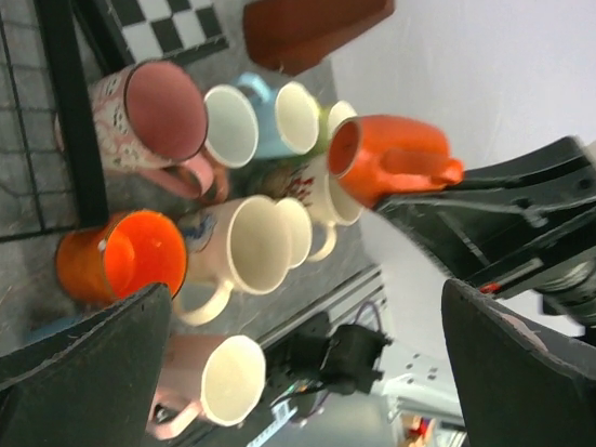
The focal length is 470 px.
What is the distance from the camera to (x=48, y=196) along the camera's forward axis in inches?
16.18

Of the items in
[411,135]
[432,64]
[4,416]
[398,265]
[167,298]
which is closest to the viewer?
[4,416]

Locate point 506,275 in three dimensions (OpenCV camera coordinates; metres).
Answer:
(0.124, 0.031, 0.273)

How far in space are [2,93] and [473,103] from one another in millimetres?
648

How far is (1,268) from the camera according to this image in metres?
0.39

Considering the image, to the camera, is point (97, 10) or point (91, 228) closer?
point (91, 228)

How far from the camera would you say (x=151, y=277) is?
0.45 meters

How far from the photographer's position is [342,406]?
789mm

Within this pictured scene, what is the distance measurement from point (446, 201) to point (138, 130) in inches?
9.68

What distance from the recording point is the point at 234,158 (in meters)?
0.48

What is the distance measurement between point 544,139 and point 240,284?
54.7 centimetres

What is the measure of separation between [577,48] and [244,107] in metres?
0.50

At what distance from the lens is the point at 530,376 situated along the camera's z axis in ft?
0.28

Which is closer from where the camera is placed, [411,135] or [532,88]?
[411,135]

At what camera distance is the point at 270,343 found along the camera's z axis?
65.0 centimetres

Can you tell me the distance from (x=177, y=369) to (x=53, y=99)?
10.61 inches

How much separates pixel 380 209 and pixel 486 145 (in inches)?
22.38

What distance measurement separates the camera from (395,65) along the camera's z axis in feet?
2.66

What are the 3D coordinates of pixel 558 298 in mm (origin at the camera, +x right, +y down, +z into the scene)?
(174, 50, 304)

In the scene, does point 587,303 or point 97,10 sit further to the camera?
point 97,10

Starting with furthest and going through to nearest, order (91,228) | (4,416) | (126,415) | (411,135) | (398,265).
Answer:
(398,265) → (91,228) → (411,135) → (126,415) → (4,416)

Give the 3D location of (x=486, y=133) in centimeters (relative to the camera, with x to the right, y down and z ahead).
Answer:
(30.6, -14.6, 75.2)

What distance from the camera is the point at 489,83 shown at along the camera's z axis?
0.73 metres
